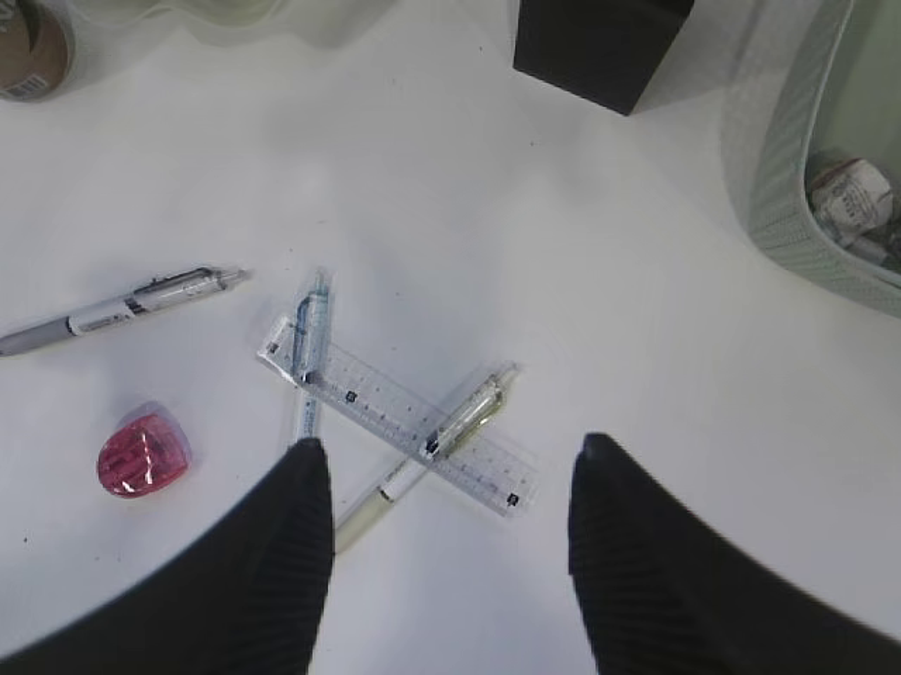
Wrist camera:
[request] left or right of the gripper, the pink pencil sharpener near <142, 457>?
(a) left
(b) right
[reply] a
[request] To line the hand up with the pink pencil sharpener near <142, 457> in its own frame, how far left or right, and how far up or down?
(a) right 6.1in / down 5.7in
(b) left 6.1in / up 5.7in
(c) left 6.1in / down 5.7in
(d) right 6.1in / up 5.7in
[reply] c
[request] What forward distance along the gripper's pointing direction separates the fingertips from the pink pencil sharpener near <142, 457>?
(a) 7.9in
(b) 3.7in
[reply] a
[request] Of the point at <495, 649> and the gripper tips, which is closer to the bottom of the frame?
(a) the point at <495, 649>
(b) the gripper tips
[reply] a
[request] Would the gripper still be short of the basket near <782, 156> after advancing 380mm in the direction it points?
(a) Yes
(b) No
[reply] b
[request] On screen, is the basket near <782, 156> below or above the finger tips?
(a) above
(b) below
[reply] a
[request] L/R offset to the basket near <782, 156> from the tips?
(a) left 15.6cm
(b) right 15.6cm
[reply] b
